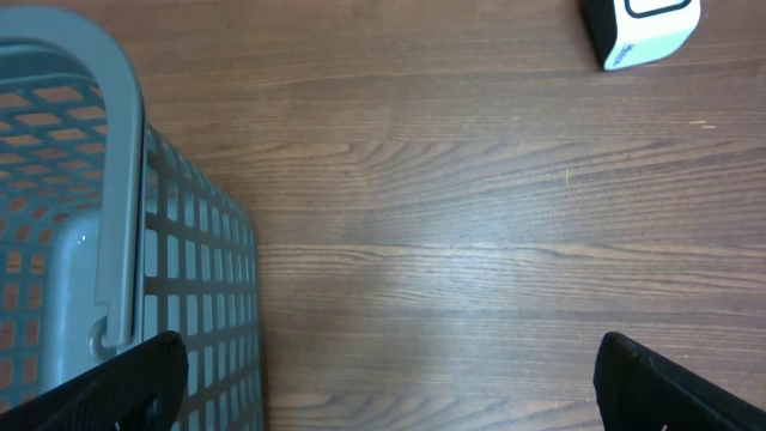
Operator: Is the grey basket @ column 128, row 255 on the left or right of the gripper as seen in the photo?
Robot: left
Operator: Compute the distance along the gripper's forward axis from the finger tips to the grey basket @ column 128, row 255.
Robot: roughly 7.0cm
